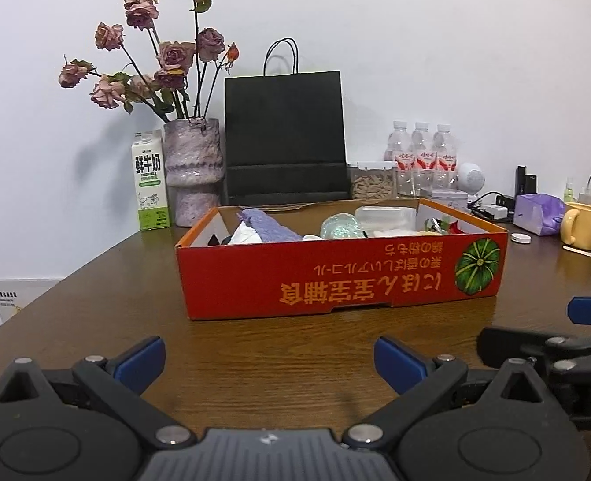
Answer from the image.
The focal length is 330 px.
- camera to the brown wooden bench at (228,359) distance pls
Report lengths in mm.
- 236 mm.
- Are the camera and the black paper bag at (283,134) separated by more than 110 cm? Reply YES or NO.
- NO.
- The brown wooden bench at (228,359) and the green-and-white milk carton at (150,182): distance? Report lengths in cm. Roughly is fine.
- 59 cm.
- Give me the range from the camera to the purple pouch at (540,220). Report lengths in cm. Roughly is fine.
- 55 cm.
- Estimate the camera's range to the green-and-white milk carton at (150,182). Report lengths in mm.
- 699 mm.
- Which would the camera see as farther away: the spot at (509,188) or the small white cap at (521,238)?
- The spot at (509,188).
